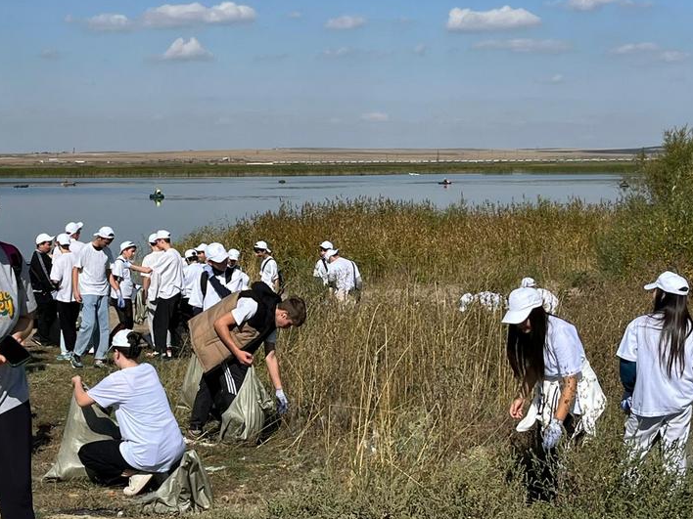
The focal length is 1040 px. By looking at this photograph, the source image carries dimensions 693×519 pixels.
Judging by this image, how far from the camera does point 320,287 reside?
14315 mm

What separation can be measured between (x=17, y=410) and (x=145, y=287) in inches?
392

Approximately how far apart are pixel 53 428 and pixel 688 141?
60.0 feet

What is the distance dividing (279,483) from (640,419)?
9.49 ft

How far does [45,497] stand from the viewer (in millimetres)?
7399

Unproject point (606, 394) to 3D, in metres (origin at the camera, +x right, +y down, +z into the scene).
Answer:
(2.23, 1.16, 8.91)

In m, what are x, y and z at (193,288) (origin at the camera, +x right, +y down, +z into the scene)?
(-1.95, 0.37, 13.17)

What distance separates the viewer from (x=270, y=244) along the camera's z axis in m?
22.9

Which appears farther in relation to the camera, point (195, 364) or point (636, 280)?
point (636, 280)

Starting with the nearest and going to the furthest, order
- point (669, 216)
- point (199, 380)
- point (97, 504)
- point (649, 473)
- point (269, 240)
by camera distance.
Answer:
point (649, 473) → point (97, 504) → point (199, 380) → point (669, 216) → point (269, 240)

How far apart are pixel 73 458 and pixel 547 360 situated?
3813 mm

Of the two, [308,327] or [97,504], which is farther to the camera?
[308,327]

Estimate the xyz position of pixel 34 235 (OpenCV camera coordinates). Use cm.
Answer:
(-1230, -97, 4089)

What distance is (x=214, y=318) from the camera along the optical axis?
8668 millimetres

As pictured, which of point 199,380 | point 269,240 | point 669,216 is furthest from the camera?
point 269,240

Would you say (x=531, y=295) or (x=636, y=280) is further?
(x=636, y=280)

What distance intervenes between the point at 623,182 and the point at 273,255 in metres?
9.21

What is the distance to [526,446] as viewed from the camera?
23.4ft

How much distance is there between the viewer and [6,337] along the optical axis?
4381mm

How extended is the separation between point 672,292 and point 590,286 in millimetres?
7235

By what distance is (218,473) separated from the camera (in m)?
8.17

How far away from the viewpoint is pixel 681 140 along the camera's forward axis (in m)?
24.1

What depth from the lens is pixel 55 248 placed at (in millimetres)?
14394
